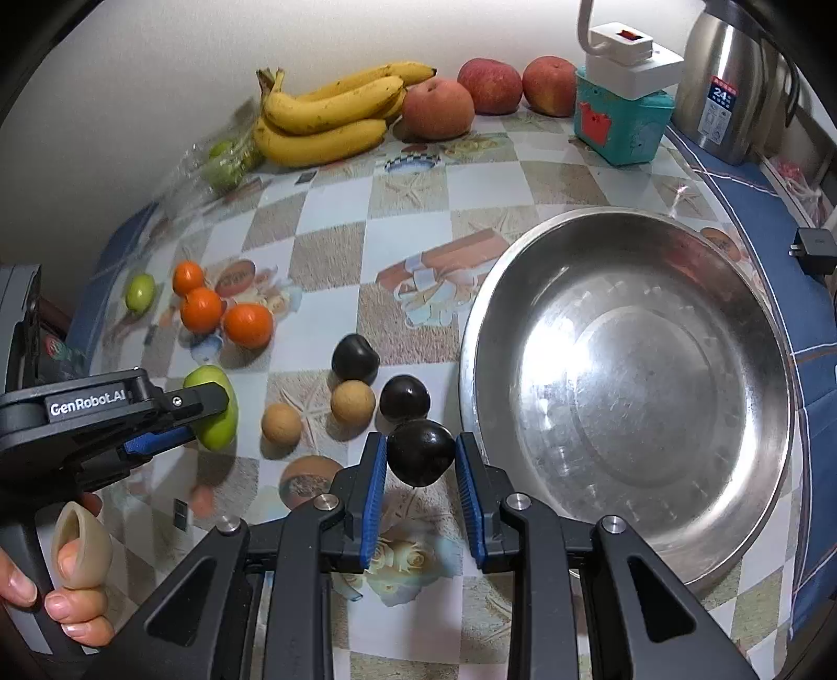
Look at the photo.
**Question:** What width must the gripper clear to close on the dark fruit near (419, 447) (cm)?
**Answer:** 2.6 cm.

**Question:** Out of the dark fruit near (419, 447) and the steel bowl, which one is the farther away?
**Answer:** The steel bowl.

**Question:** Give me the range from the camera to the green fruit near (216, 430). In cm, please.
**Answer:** 15.2 cm.

